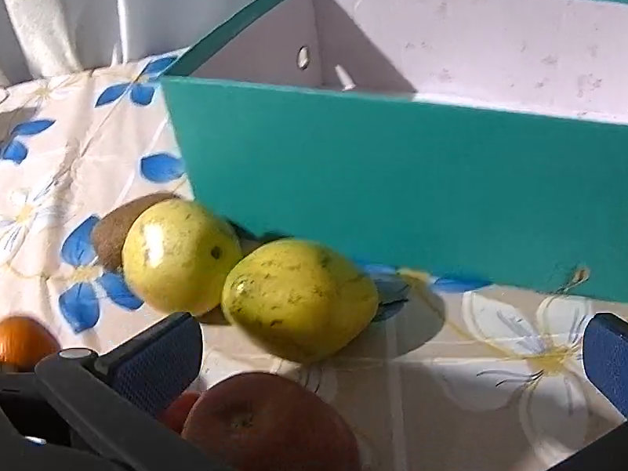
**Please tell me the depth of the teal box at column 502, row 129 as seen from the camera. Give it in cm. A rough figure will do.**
Roughly 26 centimetres.

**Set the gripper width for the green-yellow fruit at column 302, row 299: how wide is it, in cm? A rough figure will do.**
Around 6 centimetres, I'd say.

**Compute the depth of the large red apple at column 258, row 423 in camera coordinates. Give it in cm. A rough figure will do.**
It's 19 centimetres away.

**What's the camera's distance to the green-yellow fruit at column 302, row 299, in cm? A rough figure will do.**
I'd estimate 25 centimetres.

